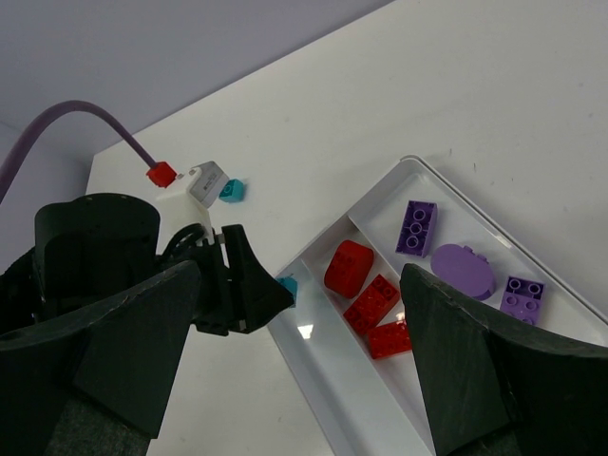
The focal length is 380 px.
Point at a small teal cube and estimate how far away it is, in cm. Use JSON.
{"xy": [233, 194], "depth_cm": 58.5}
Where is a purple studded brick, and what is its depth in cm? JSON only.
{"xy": [465, 270], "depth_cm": 36.2}
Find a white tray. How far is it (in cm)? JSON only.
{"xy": [366, 403], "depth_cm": 39.9}
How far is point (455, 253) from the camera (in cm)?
37.2
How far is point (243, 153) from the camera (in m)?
0.636
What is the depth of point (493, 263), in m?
0.381
